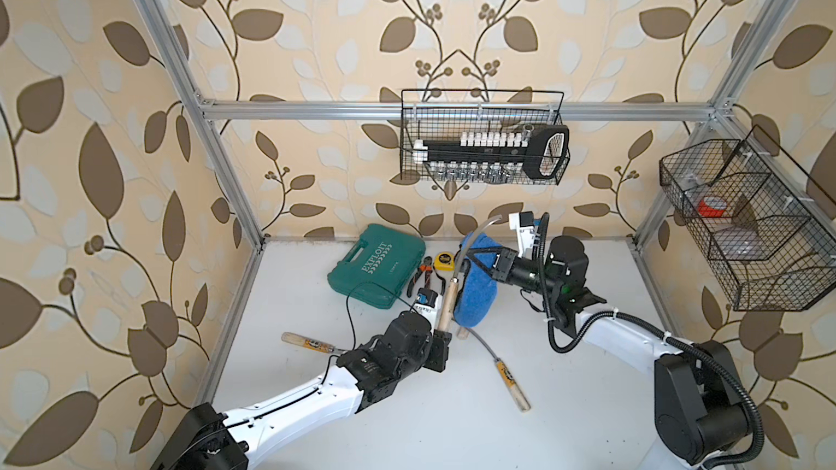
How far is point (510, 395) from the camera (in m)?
0.920
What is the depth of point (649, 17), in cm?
80.1
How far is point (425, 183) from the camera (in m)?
1.119
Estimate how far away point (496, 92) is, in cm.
91.8
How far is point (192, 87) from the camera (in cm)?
90.0
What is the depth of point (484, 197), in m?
1.142
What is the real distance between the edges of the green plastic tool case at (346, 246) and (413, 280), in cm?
22.4
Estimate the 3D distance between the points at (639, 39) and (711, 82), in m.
0.214
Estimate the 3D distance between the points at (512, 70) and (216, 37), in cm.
63.0
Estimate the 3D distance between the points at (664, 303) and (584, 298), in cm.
59.5
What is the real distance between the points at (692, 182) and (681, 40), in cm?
29.1
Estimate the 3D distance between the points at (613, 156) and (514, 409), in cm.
69.2
